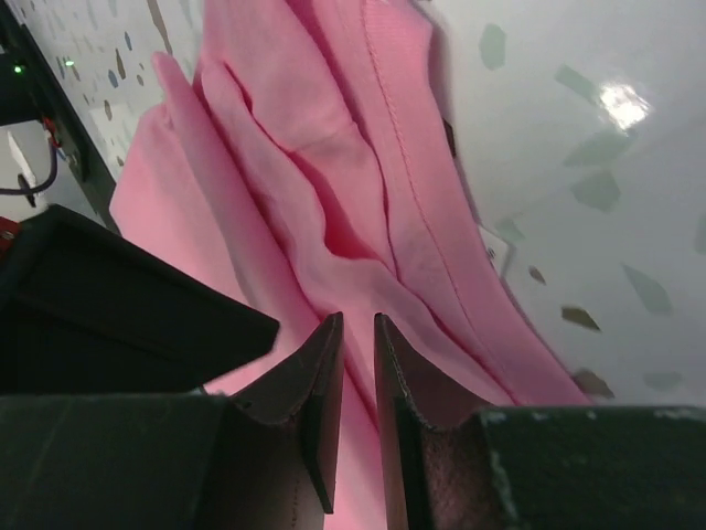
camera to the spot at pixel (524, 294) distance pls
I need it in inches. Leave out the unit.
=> 4.8
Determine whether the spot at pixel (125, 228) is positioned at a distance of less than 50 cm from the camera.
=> Yes
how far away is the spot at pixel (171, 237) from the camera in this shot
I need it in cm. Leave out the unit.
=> 23.3
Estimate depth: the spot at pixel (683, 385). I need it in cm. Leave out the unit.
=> 9.9
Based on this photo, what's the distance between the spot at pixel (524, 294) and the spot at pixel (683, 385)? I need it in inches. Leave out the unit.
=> 1.6
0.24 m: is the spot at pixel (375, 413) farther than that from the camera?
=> No
